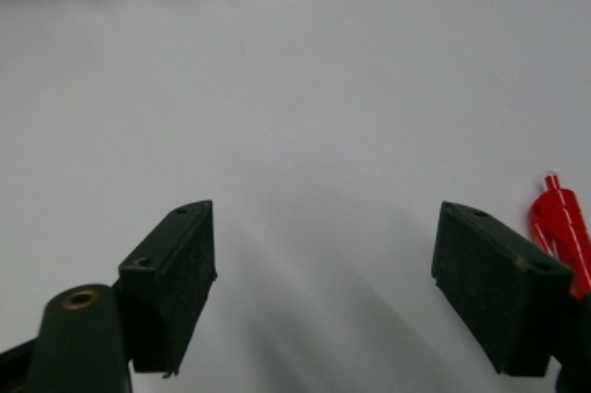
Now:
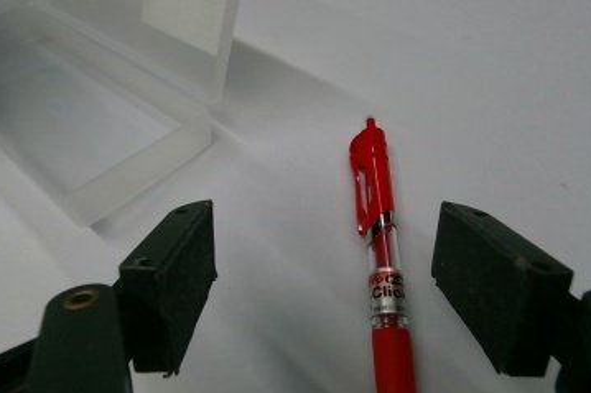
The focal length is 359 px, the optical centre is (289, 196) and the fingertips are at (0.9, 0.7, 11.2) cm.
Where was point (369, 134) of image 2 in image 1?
[558, 196]
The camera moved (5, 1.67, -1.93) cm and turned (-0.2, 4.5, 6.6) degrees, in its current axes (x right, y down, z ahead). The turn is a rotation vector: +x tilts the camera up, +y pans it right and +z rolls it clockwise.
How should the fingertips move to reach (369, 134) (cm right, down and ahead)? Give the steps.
In image 1: (558, 196)
Lens distortion: small
Without the rotation = (558, 196) rotated by (0.2, -4.5, -6.6) degrees = (515, 167)
Disparity in x = 515 − 369 = 146 px
Pixels from centre = 515 − 289 = 226 px
Depth = (focal length × move right − pixels from centre × move ahead) / disparity = (359 × 5 − 226 × (-1.93)) / 146 = (1795 − (-436.18)) / 146 = 2231.18 / 146 = 15.3 cm
Right of the camera = (x − centre x) × depth / focal length = (369 − 289) × 15.3 / 359 = 3.4 cm
Down from the camera = (y − centre y) × depth / focal length = (134 − 196) × 15.3 / 359 = -2.6 cm
From the fingertips = (right, down, depth) − fingertips = (3.4, -2.6, 15.3) − (0.9, 0.7, 11.2) = (2.5, -3.3, 4.1) cm
Would closing now pinch that exact spot? no
